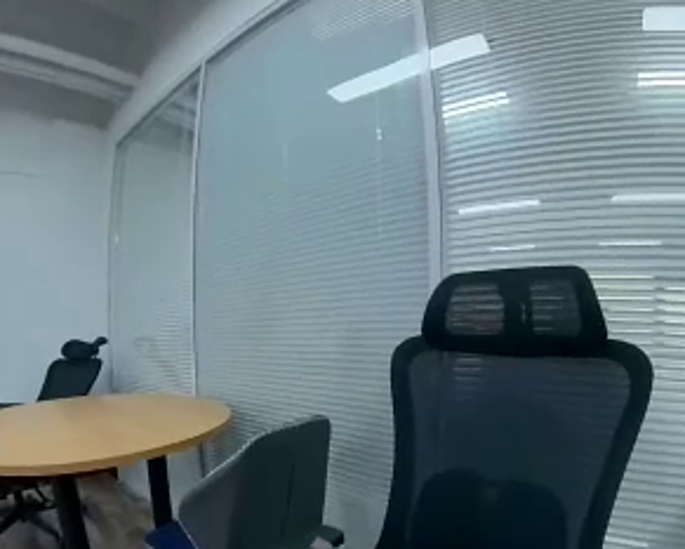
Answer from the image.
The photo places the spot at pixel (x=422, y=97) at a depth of 1.027 m.
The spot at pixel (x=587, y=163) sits 0.748 m from the camera.
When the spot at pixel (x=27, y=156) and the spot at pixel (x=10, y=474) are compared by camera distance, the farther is the spot at pixel (x=27, y=156).
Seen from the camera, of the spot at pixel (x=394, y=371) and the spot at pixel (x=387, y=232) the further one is the spot at pixel (x=387, y=232).
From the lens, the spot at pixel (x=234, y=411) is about 1.318 m away.
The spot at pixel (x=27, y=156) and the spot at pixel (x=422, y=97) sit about 2.571 m from each other.
